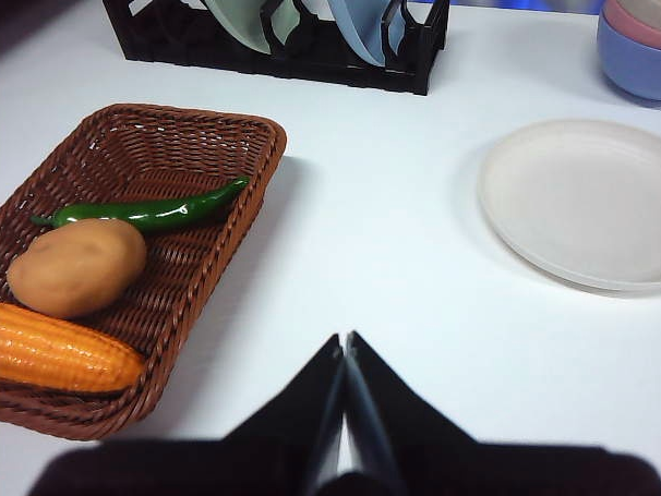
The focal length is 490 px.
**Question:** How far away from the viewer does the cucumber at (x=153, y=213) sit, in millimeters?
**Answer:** about 406 mm

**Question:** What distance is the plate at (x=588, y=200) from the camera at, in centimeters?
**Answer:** about 43 cm

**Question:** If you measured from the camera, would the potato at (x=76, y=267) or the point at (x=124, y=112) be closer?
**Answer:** the potato at (x=76, y=267)

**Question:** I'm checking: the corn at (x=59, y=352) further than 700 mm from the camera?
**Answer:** nope

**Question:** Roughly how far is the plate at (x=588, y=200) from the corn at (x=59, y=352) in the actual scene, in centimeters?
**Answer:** about 43 cm

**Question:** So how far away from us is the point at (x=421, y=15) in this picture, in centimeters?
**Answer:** about 70 cm

